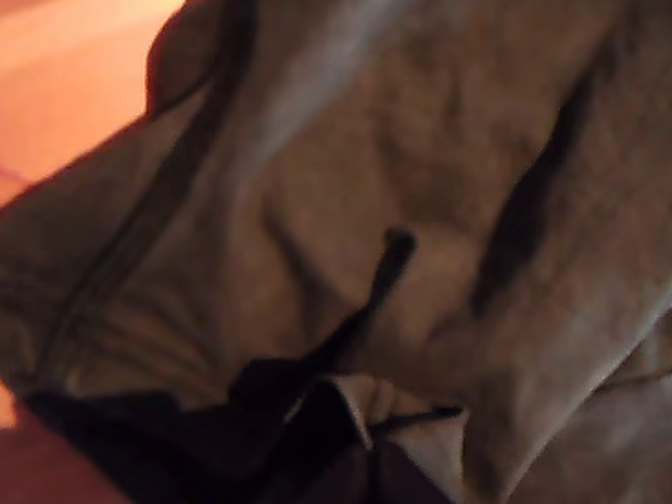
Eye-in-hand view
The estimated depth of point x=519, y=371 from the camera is 163 mm.
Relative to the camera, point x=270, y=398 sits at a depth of 165 mm.
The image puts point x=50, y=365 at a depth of 160 mm.
